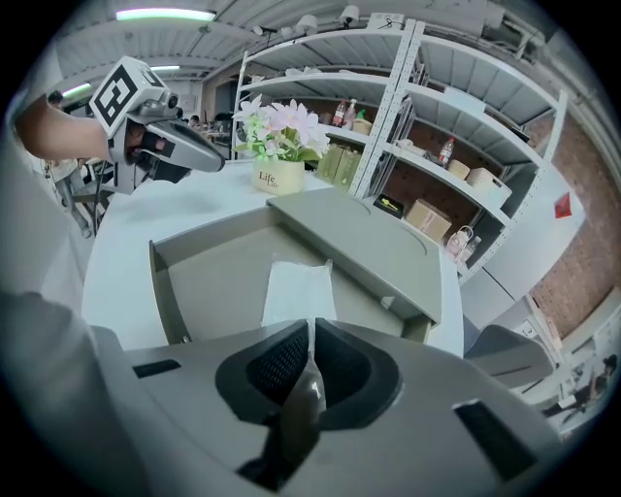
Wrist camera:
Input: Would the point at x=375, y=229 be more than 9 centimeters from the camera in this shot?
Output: yes
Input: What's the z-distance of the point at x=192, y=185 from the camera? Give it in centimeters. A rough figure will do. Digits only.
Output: 28
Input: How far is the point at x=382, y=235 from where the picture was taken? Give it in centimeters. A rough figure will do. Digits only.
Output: 19
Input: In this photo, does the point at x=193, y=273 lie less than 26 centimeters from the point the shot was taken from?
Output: yes
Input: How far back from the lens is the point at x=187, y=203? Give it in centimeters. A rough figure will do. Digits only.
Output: 23
